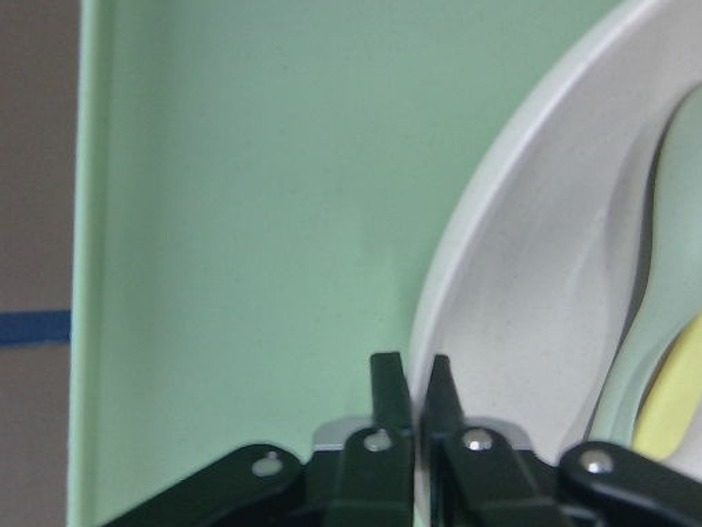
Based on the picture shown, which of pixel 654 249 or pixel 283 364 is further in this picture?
pixel 283 364

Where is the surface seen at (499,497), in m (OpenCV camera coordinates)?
(0.022, 0.034, 0.095)

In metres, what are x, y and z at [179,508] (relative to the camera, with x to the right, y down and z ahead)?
(-0.025, 0.036, 0.097)

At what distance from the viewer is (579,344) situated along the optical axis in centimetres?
18.0

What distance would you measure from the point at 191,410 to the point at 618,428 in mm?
126

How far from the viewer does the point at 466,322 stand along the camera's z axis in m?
0.161

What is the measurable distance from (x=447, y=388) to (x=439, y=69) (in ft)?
0.327

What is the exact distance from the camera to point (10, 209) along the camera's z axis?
15.5 cm

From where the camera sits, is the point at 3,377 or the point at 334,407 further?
the point at 334,407

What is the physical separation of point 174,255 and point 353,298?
0.183 ft

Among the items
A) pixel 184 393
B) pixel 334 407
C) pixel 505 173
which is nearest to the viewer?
pixel 505 173

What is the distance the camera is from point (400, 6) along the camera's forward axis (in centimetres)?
17.9

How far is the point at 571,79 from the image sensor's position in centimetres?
13.4

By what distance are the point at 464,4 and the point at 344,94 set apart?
0.151 feet

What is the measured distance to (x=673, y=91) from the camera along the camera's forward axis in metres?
0.155

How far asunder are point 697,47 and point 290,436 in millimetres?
155

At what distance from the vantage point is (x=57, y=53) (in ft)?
0.493

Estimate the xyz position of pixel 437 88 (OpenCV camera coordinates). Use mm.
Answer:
(26, -52, 192)

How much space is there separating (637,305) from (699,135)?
0.165 feet

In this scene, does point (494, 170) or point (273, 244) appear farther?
point (273, 244)

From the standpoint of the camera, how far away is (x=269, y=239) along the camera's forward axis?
0.600ft

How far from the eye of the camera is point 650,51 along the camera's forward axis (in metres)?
0.143

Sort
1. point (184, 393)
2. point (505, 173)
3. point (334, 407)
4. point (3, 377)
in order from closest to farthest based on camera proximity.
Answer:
point (505, 173) → point (3, 377) → point (184, 393) → point (334, 407)
